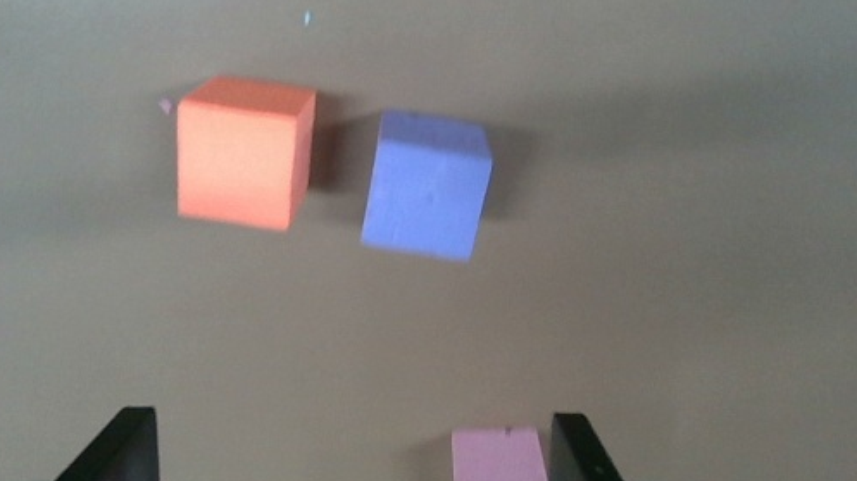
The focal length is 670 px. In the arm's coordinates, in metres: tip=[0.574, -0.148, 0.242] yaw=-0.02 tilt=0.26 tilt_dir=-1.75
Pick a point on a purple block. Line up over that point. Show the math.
Purple block: at (431, 169)
Where the gripper would land: (392, 185)
Offset right in the image ≈ 0.021 m
Offset up in the image ≈ 0.008 m
Image right, in the arm's axes = (cos(yaw), sin(yaw)) = (cos(-0.02), sin(-0.02)) = (1.000, -0.020)
Image up, in the arm's axes = (-sin(yaw), cos(yaw)) = (0.020, 1.000)
Move = offset right × image right + offset up × image up = 0.021 × (1.000, -0.020) + 0.008 × (0.020, 1.000) = (0.021, 0.008) m
New position = tip + move = (0.574, -0.148) + (0.021, 0.008) = (0.595, -0.140) m
Length of the move = √(0.021² + 0.008²) = 0.022 m
Lined up before moving (within 0.02 m)? 0.022 ≥ 0.02, so no
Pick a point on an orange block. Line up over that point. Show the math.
Orange block: at (243, 130)
Where the gripper would land: (392, 185)
Offset right in the image ≈ -0.075 m
Offset up in the image ≈ 0.030 m
Image right, in the arm's axes = (cos(yaw), sin(yaw)) = (cos(-0.02), sin(-0.02)) = (1.000, -0.020)
Image up, in the arm's axes = (-sin(yaw), cos(yaw)) = (0.020, 1.000)
Move = offset right × image right + offset up × image up = -0.075 × (1.000, -0.020) + 0.030 × (0.020, 1.000) = (-0.074, 0.032) m
New position = tip + move = (0.574, -0.148) + (-0.074, 0.032) = (0.500, -0.116) m
Length of the move = √((-0.074)² + 0.032²) = 0.081 m
Lined up before moving (within 0.02 m)? 0.081 ≥ 0.02, so no
